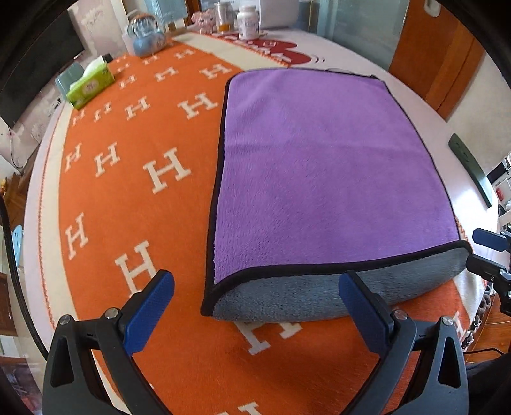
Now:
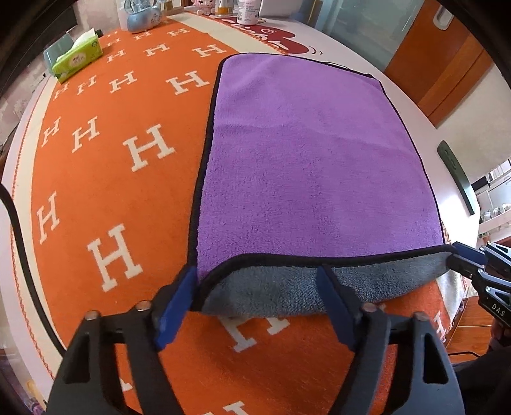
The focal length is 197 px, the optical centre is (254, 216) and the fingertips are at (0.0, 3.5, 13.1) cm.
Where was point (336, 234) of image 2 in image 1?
[343, 241]
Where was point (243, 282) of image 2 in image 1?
[254, 292]
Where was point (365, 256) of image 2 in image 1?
[374, 260]
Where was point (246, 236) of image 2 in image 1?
[258, 247]
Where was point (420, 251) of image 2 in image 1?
[433, 250]
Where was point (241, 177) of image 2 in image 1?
[252, 194]
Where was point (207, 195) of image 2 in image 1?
[221, 212]
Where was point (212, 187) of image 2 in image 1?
[225, 204]
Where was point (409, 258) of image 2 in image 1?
[420, 259]
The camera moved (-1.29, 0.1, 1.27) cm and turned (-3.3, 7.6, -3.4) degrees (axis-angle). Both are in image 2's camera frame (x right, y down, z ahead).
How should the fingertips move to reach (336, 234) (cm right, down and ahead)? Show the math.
Same point in image 1: (343, 241)
Lens distortion: too large to triangulate
Depth ≈ 14.9 cm
Right of the camera ≈ 6.6 cm
Down from the camera ≈ 1.5 cm
From the fingertips = (right, down, depth) - fingertips = (6.6, 1.5, 14.9) - (0.0, 3.5, 13.1) = (6.6, -2.0, 1.8) cm
Would closing now pinch that exact spot? no
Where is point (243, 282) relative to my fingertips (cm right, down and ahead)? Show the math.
Same point in image 1: (254, 292)
Lens distortion: small
Corrected for the turn = (254, 292) rotated by (3.3, -7.6, 3.4) degrees = (224, 279)
Parallax in x = 224 - 243 = -19 px
Pixels from centre = 224 - 254 = -30 px
Depth = (focal length × move right - pixels from centre × move ahead) / parallax = (197 × (-1.29) - (-30) × 1.27) / (-19) = (-254.13 - (-38.1)) / (-19) = -216.03 / (-19) = 11.4 cm
Right of the camera ≈ -0.7 cm
Down from the camera ≈ 4.0 cm
From the fingertips = (right, down, depth) - fingertips = (-0.7, 4.0, 11.4) - (0.0, 3.5, 13.1) = (-0.7, 0.5, -1.7) cm
Would closing now pinch that exact spot? yes
